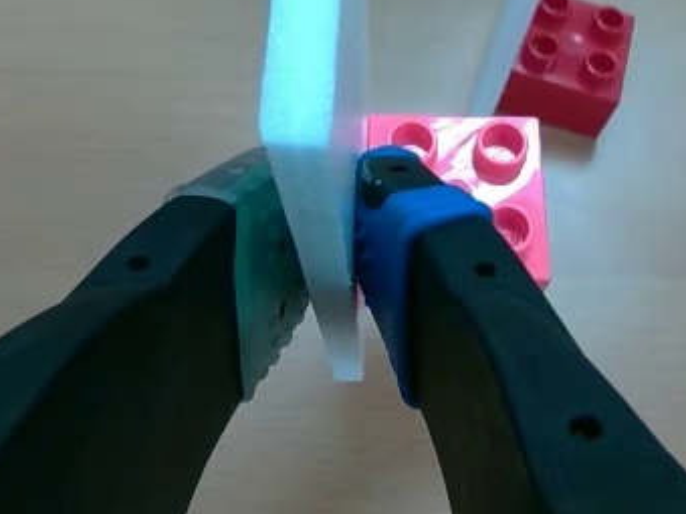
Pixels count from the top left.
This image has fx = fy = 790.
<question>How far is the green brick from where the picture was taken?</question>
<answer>I don't see any green brick in this image.</answer>
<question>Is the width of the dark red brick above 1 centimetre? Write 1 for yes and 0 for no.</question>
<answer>1</answer>
